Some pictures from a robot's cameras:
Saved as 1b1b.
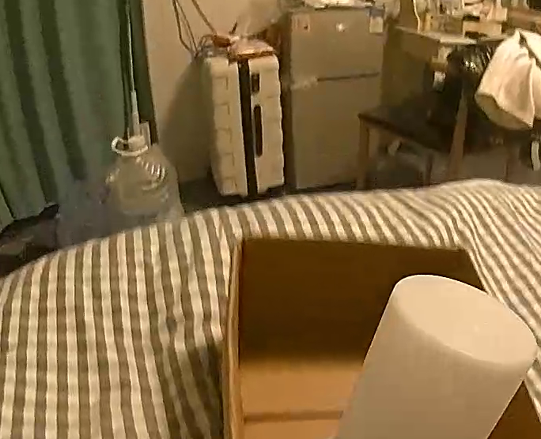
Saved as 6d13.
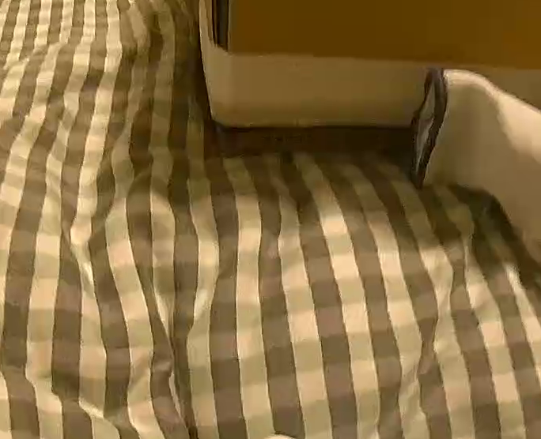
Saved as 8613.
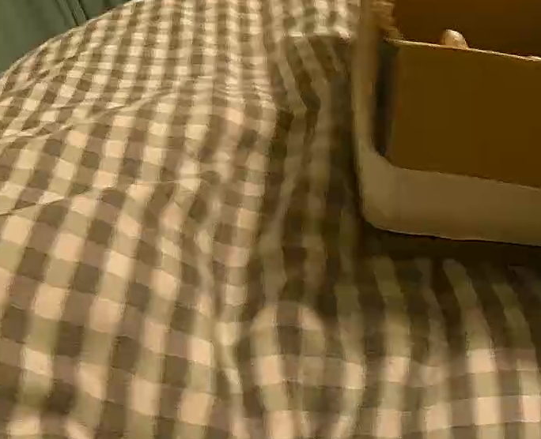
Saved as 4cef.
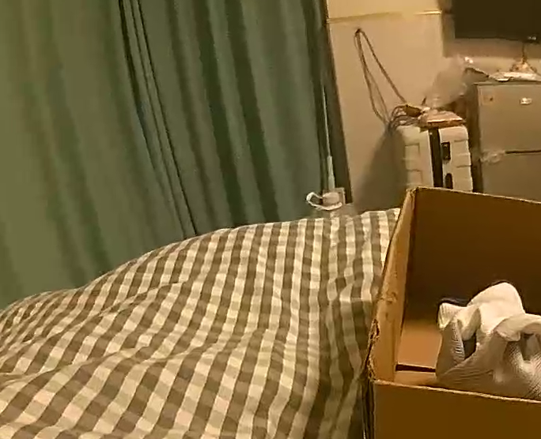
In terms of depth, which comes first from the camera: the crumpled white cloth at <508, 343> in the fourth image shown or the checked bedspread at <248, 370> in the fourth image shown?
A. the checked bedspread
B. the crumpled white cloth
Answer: B
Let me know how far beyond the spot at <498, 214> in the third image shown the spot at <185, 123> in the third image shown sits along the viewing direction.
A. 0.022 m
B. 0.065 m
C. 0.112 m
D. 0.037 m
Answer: B
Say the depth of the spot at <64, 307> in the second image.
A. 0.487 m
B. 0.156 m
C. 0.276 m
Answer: B
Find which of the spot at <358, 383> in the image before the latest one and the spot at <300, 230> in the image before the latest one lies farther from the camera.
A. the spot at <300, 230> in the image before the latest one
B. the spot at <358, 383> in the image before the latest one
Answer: A
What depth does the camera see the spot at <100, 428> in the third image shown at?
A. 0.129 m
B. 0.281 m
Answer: A
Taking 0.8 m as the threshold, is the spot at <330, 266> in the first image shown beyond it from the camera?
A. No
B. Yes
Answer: A
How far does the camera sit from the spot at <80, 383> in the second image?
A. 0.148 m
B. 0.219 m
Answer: A
